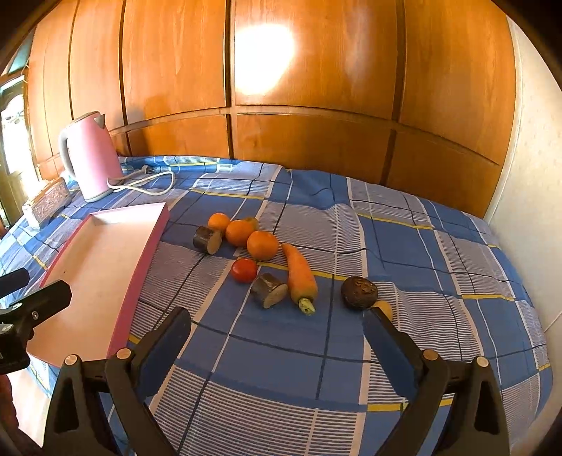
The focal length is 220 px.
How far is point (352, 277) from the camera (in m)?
0.235
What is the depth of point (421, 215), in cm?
36.8
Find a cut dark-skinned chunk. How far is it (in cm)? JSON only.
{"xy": [269, 290], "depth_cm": 21.0}
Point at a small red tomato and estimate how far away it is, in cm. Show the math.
Pixel: (244, 270)
Edges: (231, 268), (257, 273)
Apparent size = √((257 - 231)² + (273 - 268)²) = 26 px
Actual size ≈ 3.1 cm
Depth = focal length × actual size / apparent size = 220 × 3.1 / 26 = 26.2 cm
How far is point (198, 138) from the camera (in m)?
0.503
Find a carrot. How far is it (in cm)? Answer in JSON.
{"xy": [299, 277], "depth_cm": 22.7}
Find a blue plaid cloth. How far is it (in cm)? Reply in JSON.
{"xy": [281, 379], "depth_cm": 16.2}
